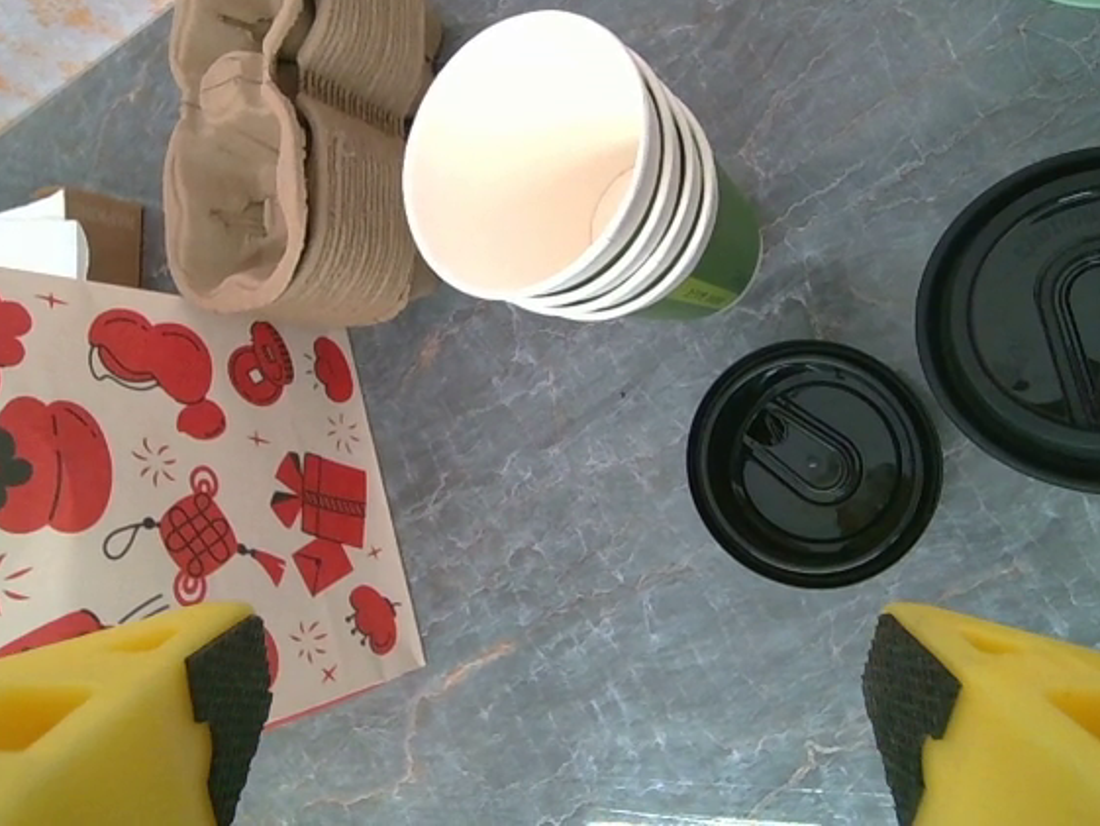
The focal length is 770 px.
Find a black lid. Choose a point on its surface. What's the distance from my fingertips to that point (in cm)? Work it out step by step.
Where the fingertips would meet: at (565, 637), depth ≈ 9.3 cm
Black lid: at (814, 458), depth ≈ 29.2 cm
Ahead = object depth − fingertip depth = 29.2 − 9.3 = 19.9 cm
Right of the fingertips ≈ 9.6 cm
Down from the fingertips ≈ 0.7 cm
Distance = √(ahead² + right² + down²) = √(19.9² + 9.6² + 0.7²) = 22.1 cm
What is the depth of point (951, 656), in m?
0.07
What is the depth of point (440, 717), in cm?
41.9
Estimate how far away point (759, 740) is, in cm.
33.3
